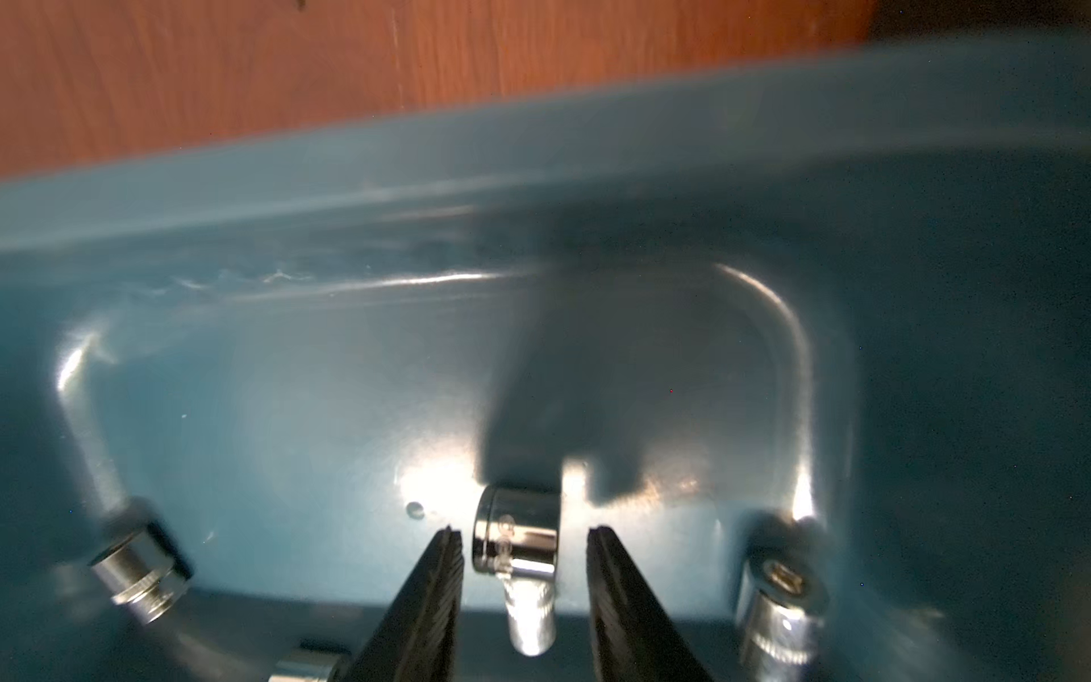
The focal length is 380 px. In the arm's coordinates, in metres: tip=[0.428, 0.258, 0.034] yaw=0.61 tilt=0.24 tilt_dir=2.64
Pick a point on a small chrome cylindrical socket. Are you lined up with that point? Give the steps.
Small chrome cylindrical socket: pixel (517, 524)
Spot straight below the gripper: (534, 554)
Offset right in the image: about -0.005 m
Offset up in the image: about 0.006 m
Image right, in the arm's axes = (cos(yaw), sin(yaw)) = (cos(0.61), sin(0.61)) = (0.820, 0.573)
Image up, in the arm's axes = (-sin(yaw), cos(yaw)) = (-0.573, 0.820)
Move = offset right * image right + offset up * image up = -0.005 * (0.820, 0.573) + 0.006 * (-0.573, 0.820) = (-0.008, 0.002) m
Target = tip + move = (0.428, 0.258) + (-0.008, 0.002) = (0.420, 0.260) m
Distance to move = sqrt((-0.008)^2 + 0.002^2) = 0.008 m
Lined up (within 0.02 m)? 0.008 < 0.02, so yes
